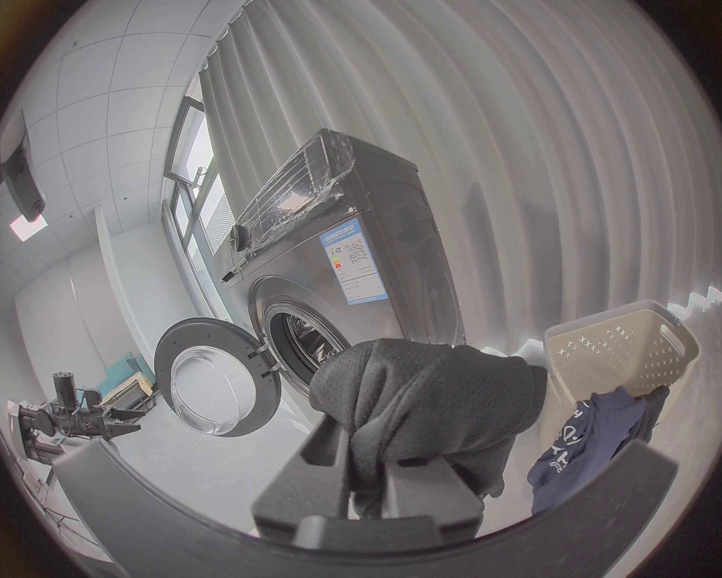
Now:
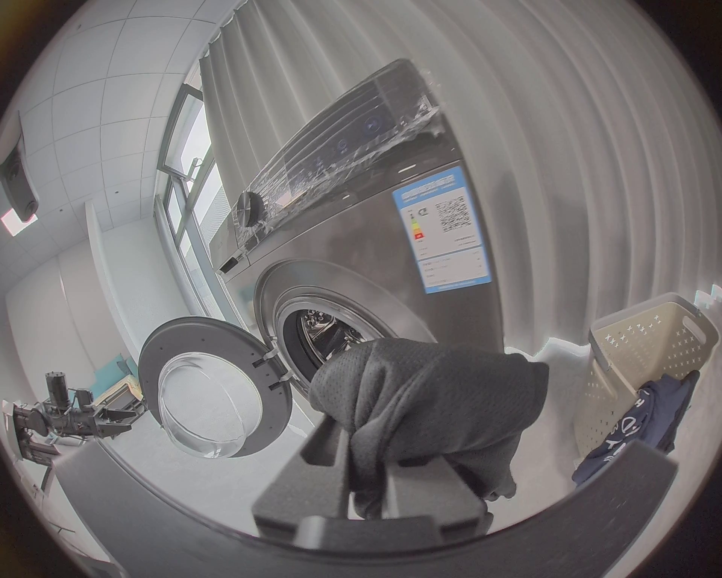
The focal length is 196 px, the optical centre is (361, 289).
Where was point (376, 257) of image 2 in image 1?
[317, 279]
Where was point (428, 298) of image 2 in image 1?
[350, 308]
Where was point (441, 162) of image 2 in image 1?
[345, 216]
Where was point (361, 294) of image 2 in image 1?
[314, 303]
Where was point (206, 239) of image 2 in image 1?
[212, 242]
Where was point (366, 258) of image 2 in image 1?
[312, 279]
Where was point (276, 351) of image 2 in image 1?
[267, 346]
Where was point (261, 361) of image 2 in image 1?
[254, 354]
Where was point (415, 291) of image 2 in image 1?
[344, 303]
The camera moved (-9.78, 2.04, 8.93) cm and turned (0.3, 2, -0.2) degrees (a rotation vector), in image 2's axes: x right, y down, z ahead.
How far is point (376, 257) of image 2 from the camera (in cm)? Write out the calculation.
Match in image 1: (317, 279)
Lens distortion: small
Without the rotation = (317, 279) rotated by (-0.3, -2, 0.2) degrees = (310, 280)
Shift in x = 310 − 376 = -66 px
Pixels from centre = 310 − 361 = -51 px
Depth = (focal length × move right − pixels from centre × move ahead) ÷ shift = (196 × (-9.78) − (-51) × 8.93) ÷ (-66) = (-1916.88 − (-455.43)) ÷ (-66) = -1461.45 ÷ (-66) = 22.1 cm
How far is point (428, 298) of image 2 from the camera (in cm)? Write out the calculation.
Match in image 1: (350, 308)
Lens distortion: small
Without the rotation = (350, 308) rotated by (-0.3, -2, 0.2) degrees = (343, 309)
Shift in x = 343 − 428 = -85 px
Pixels from centre = 343 − 361 = -18 px
Depth = (focal length × move right − pixels from centre × move ahead) ÷ shift = (196 × (-9.78) − (-18) × 8.93) ÷ (-85) = (-1916.88 − (-160.74)) ÷ (-85) = -1756.14 ÷ (-85) = 20.7 cm
